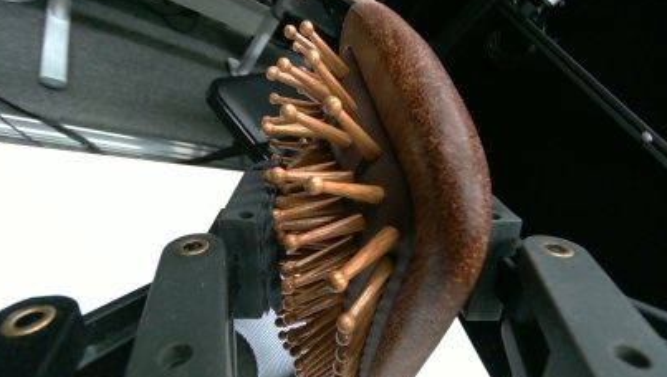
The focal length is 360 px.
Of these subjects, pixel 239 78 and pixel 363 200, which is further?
pixel 239 78

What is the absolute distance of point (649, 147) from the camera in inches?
36.13

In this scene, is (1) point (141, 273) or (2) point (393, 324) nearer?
(2) point (393, 324)

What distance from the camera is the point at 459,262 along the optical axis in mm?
63

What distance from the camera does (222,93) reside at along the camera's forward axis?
0.964 metres

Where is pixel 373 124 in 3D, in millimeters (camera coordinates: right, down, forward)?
(9, -15, 82)

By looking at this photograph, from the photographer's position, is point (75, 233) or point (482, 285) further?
point (75, 233)

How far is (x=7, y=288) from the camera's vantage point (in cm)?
26.4

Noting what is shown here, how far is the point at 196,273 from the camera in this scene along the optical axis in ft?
0.217

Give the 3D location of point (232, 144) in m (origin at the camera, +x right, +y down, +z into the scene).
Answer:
(-0.433, -0.188, 1.539)

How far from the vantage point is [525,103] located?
1.150 m

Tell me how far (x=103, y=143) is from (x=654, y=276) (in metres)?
1.628

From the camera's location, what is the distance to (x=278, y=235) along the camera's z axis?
3.50 inches

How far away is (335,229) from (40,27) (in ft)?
5.603

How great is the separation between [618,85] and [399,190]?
121.9 centimetres

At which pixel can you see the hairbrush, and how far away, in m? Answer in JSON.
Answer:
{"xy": [409, 199], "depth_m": 0.072}

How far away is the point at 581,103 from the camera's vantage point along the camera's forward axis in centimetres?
103.8

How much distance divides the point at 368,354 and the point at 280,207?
4.1 cm
